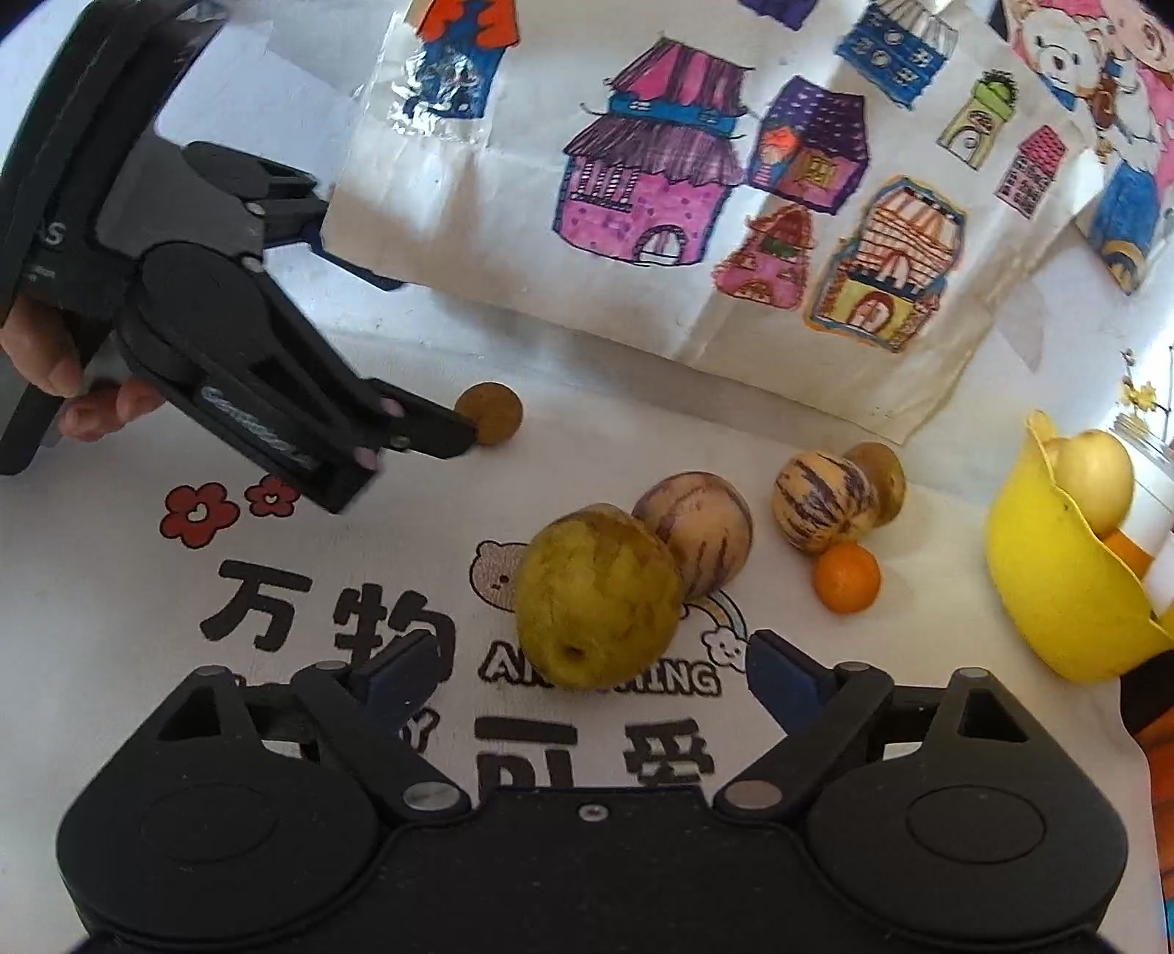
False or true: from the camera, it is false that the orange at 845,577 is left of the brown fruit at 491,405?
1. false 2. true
2
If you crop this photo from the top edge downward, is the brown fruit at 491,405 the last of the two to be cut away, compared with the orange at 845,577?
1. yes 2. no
2
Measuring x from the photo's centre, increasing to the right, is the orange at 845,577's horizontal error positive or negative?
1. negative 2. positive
2
